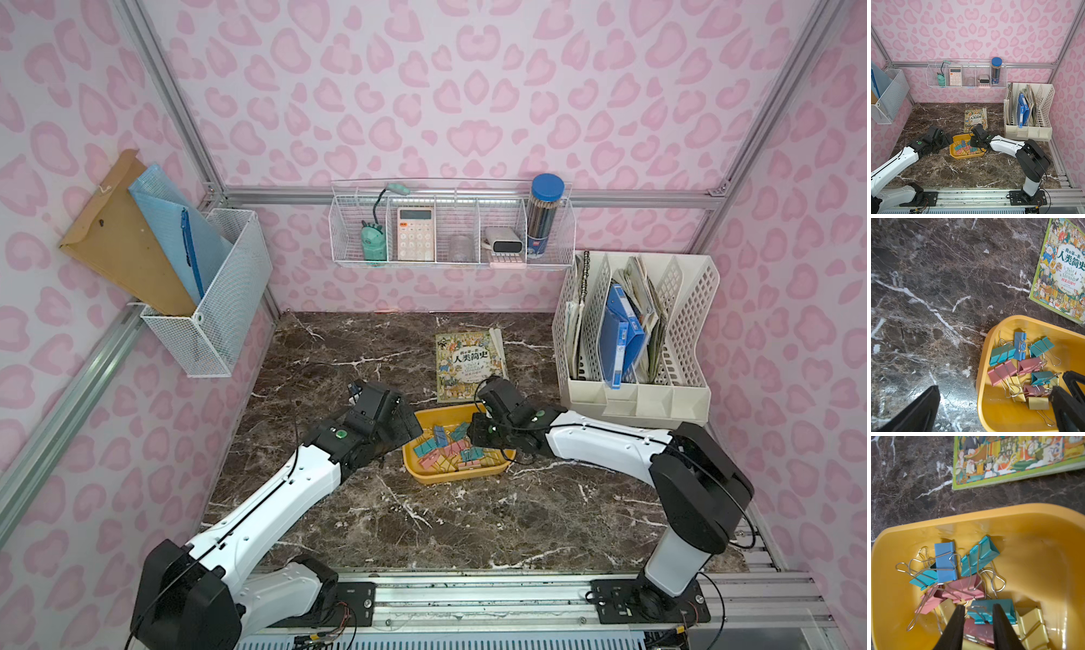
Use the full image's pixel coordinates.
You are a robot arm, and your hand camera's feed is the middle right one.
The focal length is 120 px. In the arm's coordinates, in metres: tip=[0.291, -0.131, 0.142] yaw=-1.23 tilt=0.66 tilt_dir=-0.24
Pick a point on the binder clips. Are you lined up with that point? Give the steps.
Binder clips: at (1020, 366)
Spot straight below the gripper: (966, 360)
Offset right in the image ≈ 0.104 m
Offset up in the image ≈ -0.018 m
Image right, in the arm's axes = (cos(yaw), sin(yaw)) = (cos(-1.23), sin(-1.23)) = (0.334, -0.942)
Image up, in the arm's axes = (-sin(yaw), cos(yaw)) = (0.942, 0.334)
Move = offset right × image right + offset up × image up = 0.104 × (0.334, -0.942) + (-0.018) × (0.942, 0.334) = (0.018, -0.104) m
Goal = tip + move = (0.291, -0.131) + (0.018, -0.104) = (0.309, -0.235) m
Distance to move = √(0.018² + (-0.104)²) = 0.106 m
Lined up (within 0.02 m)? 0.106 ≥ 0.02, so no
